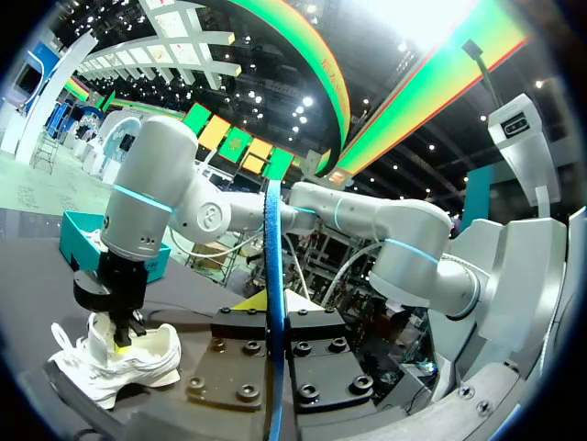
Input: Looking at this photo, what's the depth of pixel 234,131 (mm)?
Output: 6698 millimetres.
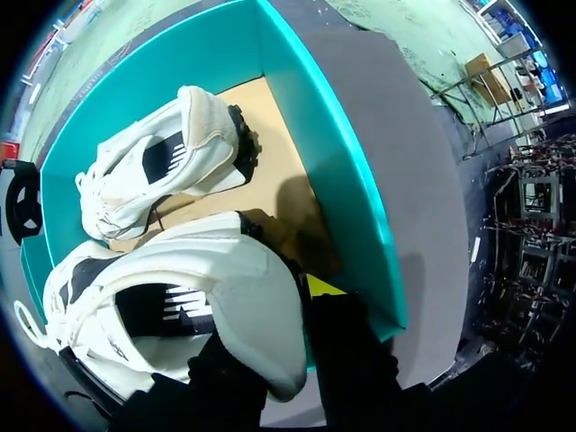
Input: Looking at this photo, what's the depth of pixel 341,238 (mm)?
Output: 184 millimetres.
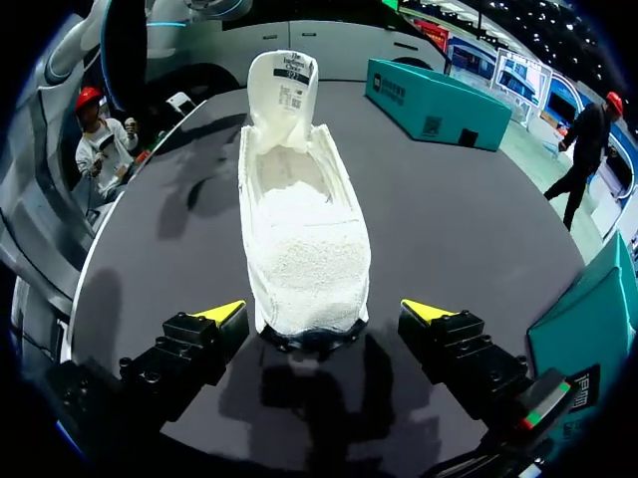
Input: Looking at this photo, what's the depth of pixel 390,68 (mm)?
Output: 396 millimetres.
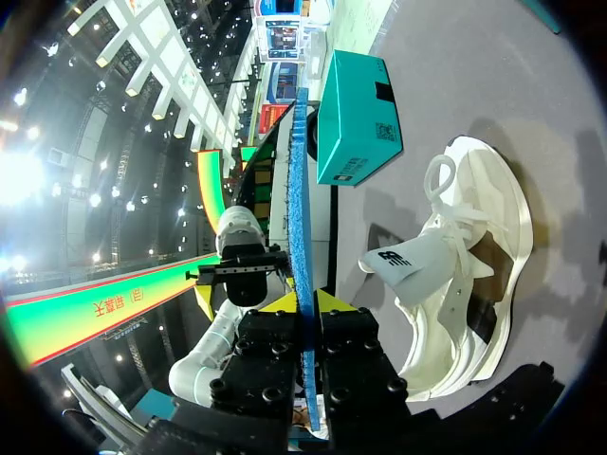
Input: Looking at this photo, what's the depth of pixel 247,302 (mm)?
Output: 286 millimetres.
